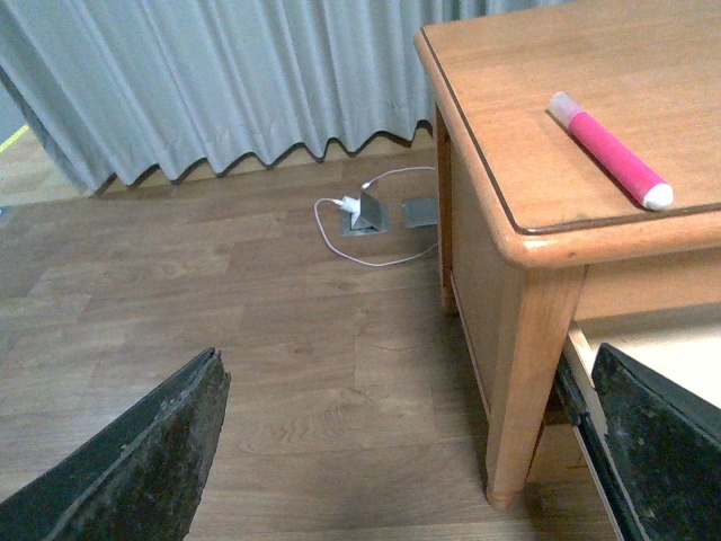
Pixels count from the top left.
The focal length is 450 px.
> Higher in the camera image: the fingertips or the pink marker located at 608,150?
The pink marker located at 608,150 is higher in the camera image.
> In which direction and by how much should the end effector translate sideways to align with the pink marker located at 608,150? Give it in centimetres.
14.3 cm to the right, roughly.
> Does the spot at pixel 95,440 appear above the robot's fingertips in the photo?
No.
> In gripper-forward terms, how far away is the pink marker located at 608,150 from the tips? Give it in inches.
Looks like 7.8 in.
